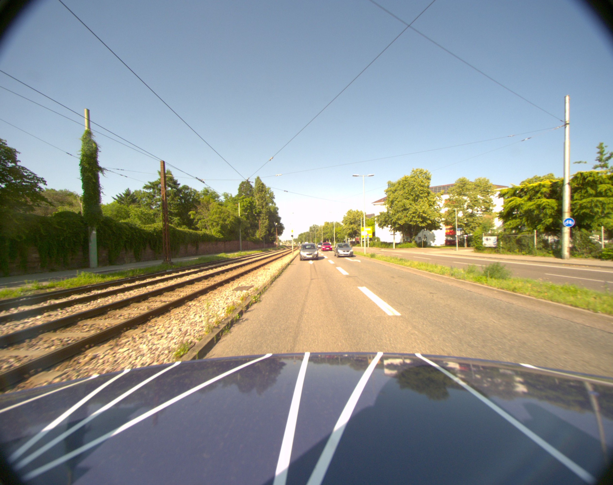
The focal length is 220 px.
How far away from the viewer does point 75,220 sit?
1331 centimetres

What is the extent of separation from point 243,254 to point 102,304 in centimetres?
2416

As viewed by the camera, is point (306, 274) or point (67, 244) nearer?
point (306, 274)

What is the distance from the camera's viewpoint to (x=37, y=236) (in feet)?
37.3

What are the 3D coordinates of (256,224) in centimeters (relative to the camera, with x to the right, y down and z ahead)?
(-1277, -502, 5352)

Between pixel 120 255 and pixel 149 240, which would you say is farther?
pixel 149 240

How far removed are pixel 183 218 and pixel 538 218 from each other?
60753 millimetres

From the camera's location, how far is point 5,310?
18.5 ft

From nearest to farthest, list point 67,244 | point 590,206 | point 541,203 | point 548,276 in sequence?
point 548,276, point 67,244, point 590,206, point 541,203

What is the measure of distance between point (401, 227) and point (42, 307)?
4623 centimetres

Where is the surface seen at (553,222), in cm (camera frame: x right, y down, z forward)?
(1911, -177, 1674)

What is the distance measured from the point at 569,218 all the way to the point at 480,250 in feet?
28.8

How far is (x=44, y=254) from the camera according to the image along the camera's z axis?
11.8 meters

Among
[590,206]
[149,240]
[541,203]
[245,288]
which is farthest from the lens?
[149,240]

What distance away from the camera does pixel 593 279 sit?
323 inches

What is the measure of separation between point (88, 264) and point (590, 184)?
32.9m

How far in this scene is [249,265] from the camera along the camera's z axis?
17.2 meters

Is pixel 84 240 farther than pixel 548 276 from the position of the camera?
Yes

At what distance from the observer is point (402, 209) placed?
40.8 m

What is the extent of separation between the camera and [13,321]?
472 cm

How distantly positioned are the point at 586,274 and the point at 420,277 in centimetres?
721

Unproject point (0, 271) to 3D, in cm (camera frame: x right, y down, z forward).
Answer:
(-1456, 128, 1021)

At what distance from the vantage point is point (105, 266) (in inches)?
604
